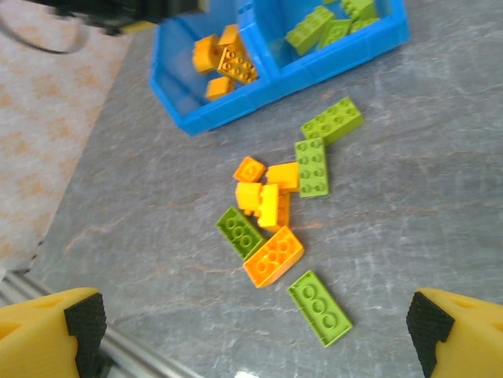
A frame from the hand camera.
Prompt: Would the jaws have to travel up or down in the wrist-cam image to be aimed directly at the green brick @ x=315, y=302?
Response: In this camera frame, the fingers aim at the green brick @ x=315, y=302 once they move down.

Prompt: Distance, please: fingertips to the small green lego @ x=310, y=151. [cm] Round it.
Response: Distance from the fingertips to the small green lego @ x=310, y=151: 27 centimetres.

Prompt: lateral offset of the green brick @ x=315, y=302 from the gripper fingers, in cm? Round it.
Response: The off-center distance of the green brick @ x=315, y=302 from the gripper centerline is 6 centimetres to the right.

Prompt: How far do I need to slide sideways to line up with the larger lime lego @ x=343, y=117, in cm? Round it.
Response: The left/right displacement of the larger lime lego @ x=343, y=117 relative to the tool tip is 10 centimetres to the right.

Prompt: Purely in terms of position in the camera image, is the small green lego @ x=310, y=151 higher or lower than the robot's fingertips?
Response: The small green lego @ x=310, y=151 is higher in the camera image.

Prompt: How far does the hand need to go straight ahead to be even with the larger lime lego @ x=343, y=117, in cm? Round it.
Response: The forward offset of the larger lime lego @ x=343, y=117 from the gripper's fingertips along the gripper's axis is 27 centimetres.

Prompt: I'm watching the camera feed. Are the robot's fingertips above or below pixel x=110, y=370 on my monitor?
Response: The robot's fingertips appear above pixel x=110, y=370 in the picture.

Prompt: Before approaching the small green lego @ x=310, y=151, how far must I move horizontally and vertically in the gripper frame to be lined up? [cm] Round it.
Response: In the gripper's own frame, pointing the fingers straight at the small green lego @ x=310, y=151 calls for a shift of 6 centimetres to the right and 4 centimetres down.

